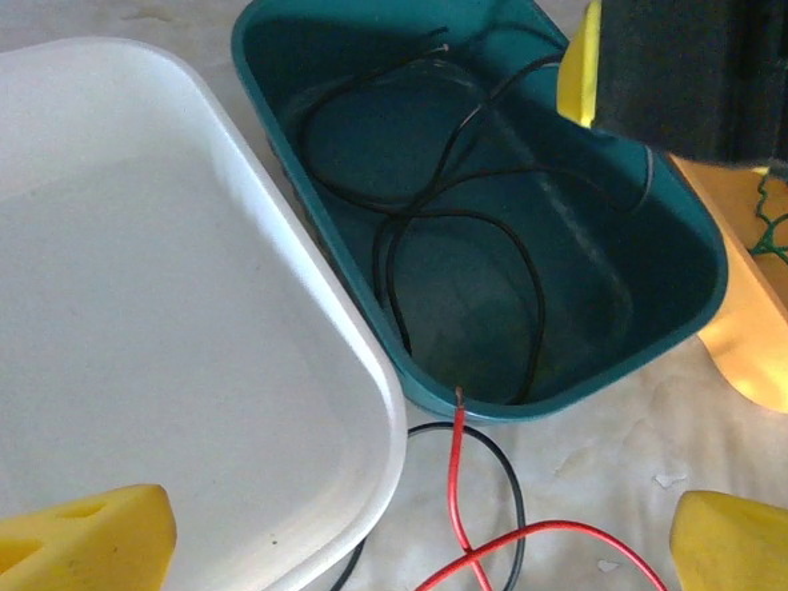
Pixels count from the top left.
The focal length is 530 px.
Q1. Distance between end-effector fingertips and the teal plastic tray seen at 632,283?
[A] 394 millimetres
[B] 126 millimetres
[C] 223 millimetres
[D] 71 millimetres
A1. C

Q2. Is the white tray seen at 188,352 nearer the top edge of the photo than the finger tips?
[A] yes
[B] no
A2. A

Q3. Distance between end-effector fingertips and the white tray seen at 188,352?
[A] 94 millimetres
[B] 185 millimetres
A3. B

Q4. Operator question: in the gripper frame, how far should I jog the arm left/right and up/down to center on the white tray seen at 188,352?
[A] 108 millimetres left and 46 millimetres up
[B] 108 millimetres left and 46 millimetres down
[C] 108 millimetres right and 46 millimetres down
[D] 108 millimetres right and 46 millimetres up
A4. B

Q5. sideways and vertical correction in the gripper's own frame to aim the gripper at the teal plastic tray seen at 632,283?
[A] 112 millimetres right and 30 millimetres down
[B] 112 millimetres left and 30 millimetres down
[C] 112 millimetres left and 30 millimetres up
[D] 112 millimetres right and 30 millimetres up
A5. A

